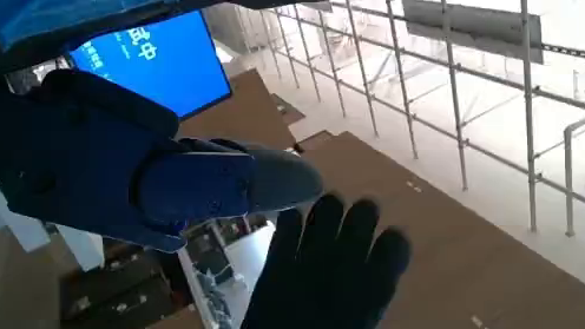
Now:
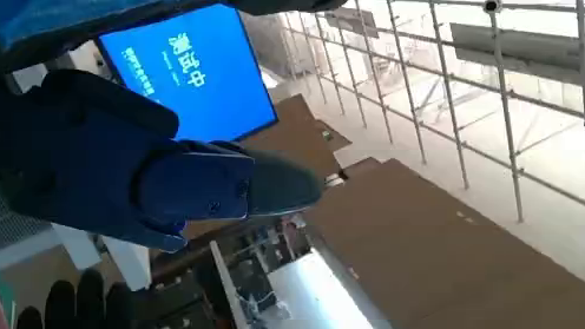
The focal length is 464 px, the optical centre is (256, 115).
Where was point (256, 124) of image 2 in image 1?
[211, 98]
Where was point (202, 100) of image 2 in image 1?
[155, 74]
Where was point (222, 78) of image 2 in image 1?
[176, 52]
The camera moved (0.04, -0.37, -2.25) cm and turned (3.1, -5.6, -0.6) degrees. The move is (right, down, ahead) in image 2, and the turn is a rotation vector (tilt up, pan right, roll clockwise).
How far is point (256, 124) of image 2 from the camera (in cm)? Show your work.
Match in image 1: (211, 98)
Lens distortion: small
With the camera's turn undone = (211, 98) rotated by (-3.1, 5.6, 0.6) degrees = (257, 123)
Disparity in x = 257 - 256 = 1 px, too small to triangulate
Depth by eye ~ 113.1 cm
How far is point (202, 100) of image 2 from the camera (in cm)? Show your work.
Match in image 1: (155, 74)
Lens distortion: small
With the camera's turn undone = (155, 74) rotated by (-3.1, 5.6, 0.6) degrees = (202, 99)
Disparity in y = 99 - 100 = -1 px, too small to triangulate
Depth by eye ~ 109.3 cm
